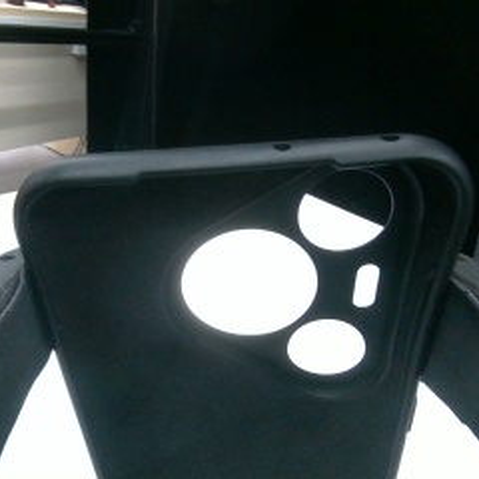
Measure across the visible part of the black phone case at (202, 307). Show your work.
Real size ≈ 7.3 cm
Edges: (40, 307), (436, 307)
Apparent size = 436 − 40 = 396 px
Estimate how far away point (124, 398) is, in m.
0.090
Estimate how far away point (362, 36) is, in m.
1.059
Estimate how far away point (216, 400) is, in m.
0.090
